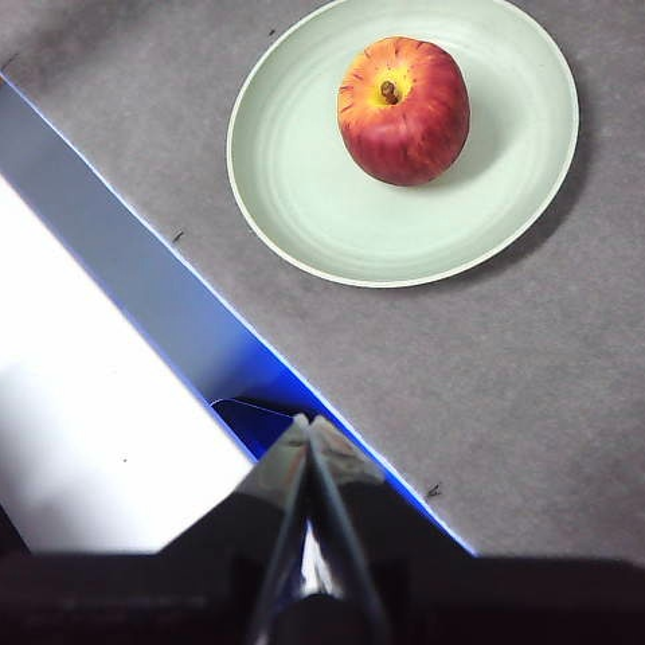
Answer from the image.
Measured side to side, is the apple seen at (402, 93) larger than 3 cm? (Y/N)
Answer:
Y
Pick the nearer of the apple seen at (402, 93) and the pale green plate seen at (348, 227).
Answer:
apple
